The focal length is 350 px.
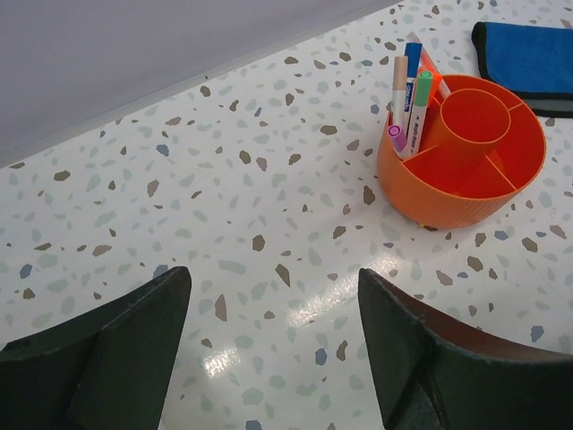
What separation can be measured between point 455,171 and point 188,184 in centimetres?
29.4

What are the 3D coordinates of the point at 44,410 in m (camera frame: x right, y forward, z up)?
(-0.043, 0.060, -0.034)

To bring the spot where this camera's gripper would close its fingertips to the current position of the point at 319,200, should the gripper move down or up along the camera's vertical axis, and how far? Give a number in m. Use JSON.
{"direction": "up", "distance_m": 0.045}

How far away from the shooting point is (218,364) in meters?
0.341

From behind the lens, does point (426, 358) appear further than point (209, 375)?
No

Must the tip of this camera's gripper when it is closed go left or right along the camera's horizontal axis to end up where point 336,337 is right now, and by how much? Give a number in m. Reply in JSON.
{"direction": "right", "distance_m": 0.053}

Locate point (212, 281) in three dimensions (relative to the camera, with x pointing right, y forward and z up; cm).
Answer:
(-8.5, 37.2, -6.8)

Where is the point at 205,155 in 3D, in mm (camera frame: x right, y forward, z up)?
(-107, 431, 77)

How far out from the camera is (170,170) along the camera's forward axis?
422 mm

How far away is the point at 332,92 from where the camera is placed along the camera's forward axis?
0.470 m

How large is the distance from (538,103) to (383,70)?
21.1 centimetres

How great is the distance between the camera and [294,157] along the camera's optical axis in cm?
43.1

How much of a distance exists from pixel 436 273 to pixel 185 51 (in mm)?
427

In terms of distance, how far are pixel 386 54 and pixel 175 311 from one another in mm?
492

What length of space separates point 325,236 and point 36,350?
13.30 inches

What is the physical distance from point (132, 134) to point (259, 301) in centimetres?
26.7

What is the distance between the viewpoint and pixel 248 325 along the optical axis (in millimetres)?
355

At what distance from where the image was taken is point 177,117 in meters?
0.452

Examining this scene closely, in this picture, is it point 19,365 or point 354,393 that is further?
point 354,393

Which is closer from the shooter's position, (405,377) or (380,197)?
(405,377)

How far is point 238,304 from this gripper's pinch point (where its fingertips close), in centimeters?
23.0

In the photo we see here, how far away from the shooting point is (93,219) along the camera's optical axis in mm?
397

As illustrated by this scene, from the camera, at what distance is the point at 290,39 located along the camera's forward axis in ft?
1.677

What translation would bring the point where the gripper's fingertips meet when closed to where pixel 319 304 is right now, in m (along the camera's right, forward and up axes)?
(0.036, 0.216, -0.066)

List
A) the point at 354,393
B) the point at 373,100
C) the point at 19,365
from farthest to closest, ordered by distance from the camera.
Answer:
the point at 373,100 → the point at 354,393 → the point at 19,365

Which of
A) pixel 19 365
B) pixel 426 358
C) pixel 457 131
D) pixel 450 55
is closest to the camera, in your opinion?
pixel 19 365

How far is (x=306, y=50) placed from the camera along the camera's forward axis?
1.639ft
